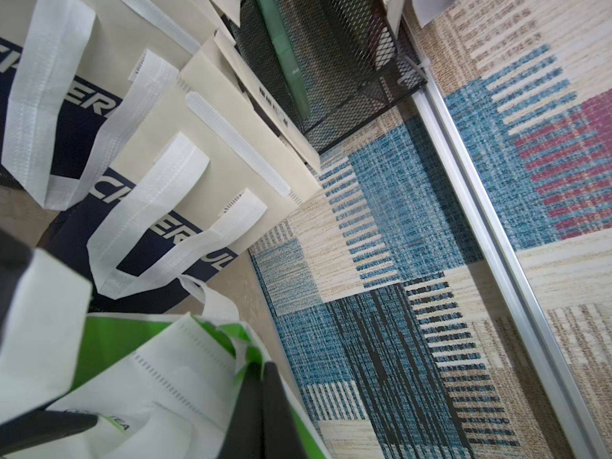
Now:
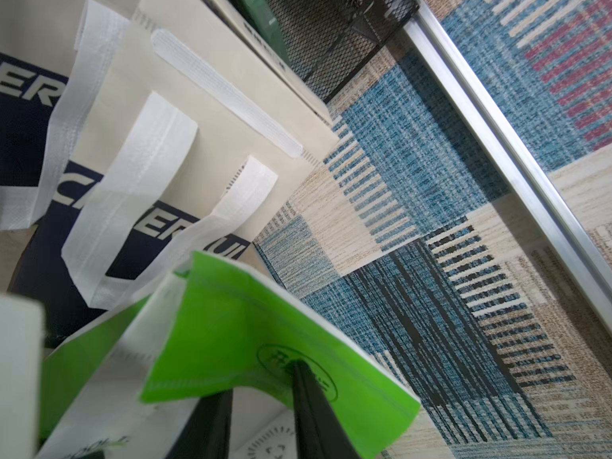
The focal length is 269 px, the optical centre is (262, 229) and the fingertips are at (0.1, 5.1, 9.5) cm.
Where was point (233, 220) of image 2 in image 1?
[227, 237]
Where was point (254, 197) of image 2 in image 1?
[245, 220]
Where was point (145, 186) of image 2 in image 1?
[162, 200]
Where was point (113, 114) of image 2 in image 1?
[148, 141]
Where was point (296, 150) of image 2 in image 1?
[284, 190]
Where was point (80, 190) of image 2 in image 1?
[112, 190]
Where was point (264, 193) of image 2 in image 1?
[254, 218]
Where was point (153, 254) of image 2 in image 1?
[157, 256]
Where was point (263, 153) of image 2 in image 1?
[257, 188]
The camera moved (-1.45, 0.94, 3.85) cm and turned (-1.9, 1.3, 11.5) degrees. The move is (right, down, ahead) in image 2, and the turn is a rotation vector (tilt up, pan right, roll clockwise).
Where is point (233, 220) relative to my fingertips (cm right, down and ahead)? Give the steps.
Match in image 1: (227, 237)
Lens distortion: small, but non-square pixels can throw off triangulation
Estimated depth ≈ 16.9 cm
Right of the camera = (x − centre x) × depth / focal length = (233 − 262) × 16.9 / 269 = -1.8 cm
Down from the camera = (y − centre y) × depth / focal length = (220 − 229) × 16.9 / 269 = -0.6 cm
Offset = (right, down, depth) − fingertips = (-1.8, -0.6, 16.9) − (0.1, 5.1, 9.5) = (-1.9, -5.7, 7.4) cm
Would closing now pinch that exact spot? no
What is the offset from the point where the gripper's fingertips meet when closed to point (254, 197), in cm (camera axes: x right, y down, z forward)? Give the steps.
Match in image 1: (245, 220)
Lens distortion: small
With the camera's turn undone = (245, 220) rotated by (1.9, -1.3, -11.5) degrees = (237, 215)
Shift in y = 215 − 197 = 18 px
Pixels from centre = 215 − 229 = -14 px
Depth = (focal length × move down − pixels from centre × move ahead) / shift = (269 × 0.94 − (-14) × 3.85) / 18 = (252.86 − (-53.9)) / 18 = 306.76 / 18 = 17.0 cm
Right of the camera ≈ -0.6 cm
Down from the camera ≈ -1.9 cm
Offset = (right, down, depth) − fingertips = (-0.6, -1.9, 17.0) − (0.1, 5.1, 9.5) = (-0.7, -7.0, 7.5) cm
Would closing now pinch that exact spot? no
